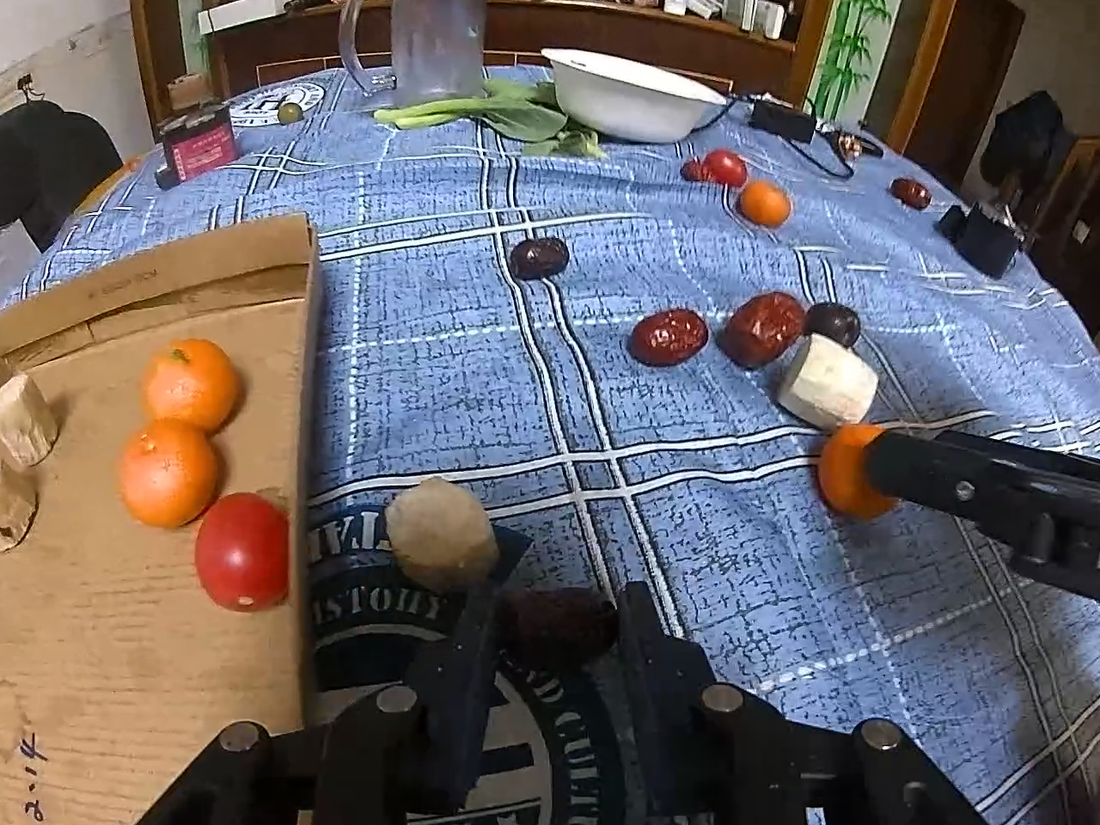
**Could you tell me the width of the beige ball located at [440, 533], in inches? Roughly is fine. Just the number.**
1

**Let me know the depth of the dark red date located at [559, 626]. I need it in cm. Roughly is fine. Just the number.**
11

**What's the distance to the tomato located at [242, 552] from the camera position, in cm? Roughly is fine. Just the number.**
11

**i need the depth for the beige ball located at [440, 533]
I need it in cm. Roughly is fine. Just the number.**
13

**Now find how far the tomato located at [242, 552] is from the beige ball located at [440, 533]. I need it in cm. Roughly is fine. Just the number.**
5

